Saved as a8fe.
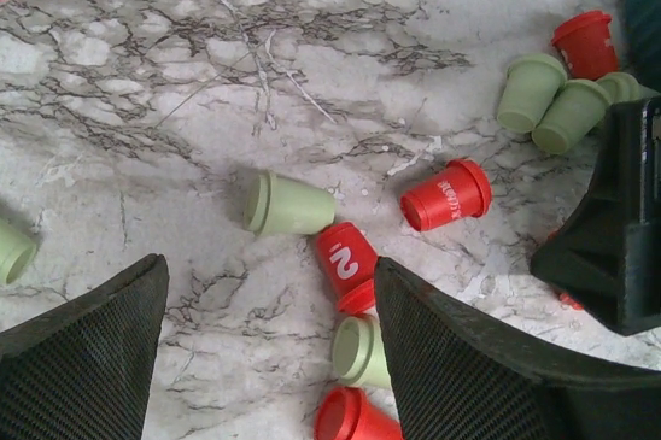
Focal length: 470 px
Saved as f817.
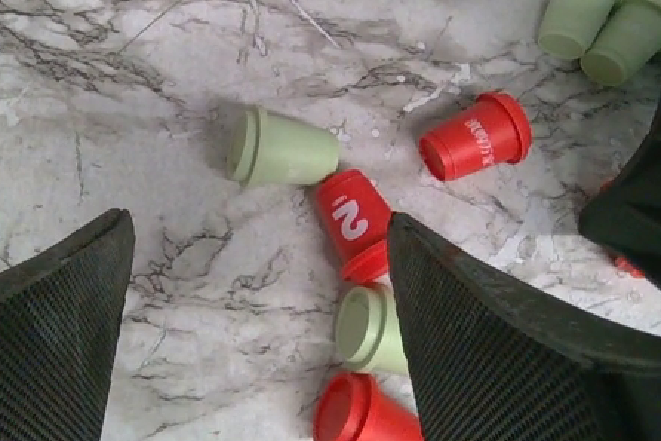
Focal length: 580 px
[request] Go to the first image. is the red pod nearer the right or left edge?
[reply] right
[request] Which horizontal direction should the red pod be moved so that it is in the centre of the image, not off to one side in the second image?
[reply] left
